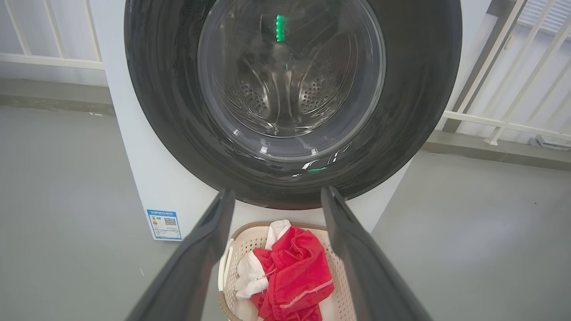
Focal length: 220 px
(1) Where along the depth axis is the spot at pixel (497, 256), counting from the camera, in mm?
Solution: 782mm
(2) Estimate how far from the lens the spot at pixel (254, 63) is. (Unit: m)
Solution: 0.399m
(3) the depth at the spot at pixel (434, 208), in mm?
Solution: 969mm
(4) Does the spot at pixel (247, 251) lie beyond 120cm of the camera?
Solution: no
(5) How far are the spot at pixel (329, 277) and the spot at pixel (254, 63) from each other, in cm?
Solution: 48.0cm
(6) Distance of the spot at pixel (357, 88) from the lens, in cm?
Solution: 40.1cm
